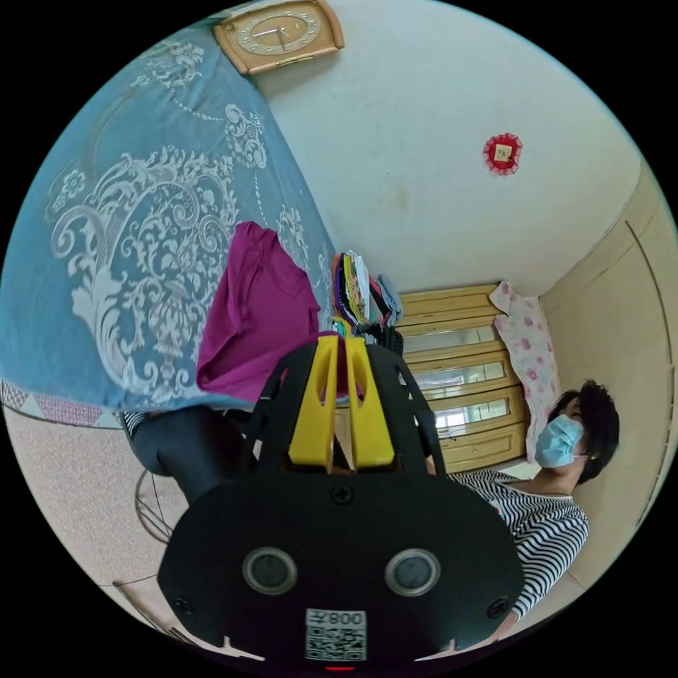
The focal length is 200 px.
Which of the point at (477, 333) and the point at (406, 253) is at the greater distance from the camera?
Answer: The point at (477, 333) is more distant.
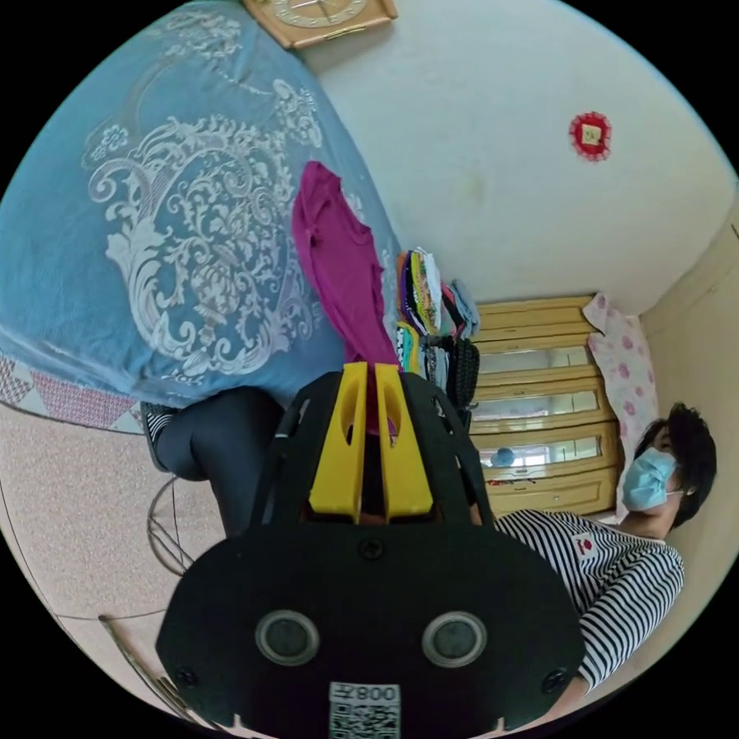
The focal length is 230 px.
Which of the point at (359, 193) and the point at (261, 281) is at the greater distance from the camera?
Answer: The point at (359, 193) is more distant.
